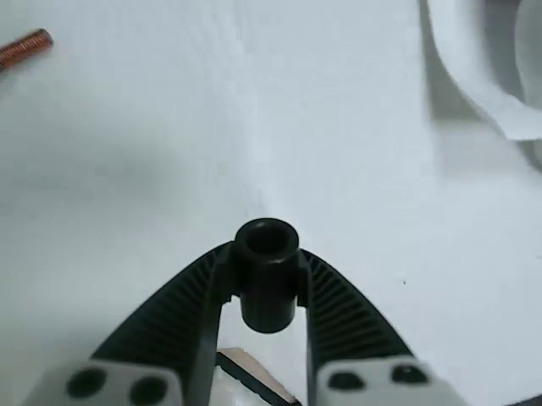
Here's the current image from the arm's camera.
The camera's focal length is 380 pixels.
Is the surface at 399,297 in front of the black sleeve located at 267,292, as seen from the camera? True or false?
false
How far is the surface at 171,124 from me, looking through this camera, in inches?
8.1 in
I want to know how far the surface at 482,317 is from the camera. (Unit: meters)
0.236 m
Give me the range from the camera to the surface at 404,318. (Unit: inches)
9.2 in
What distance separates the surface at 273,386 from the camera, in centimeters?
24.3 cm
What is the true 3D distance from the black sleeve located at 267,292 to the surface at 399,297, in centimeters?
13.5 cm
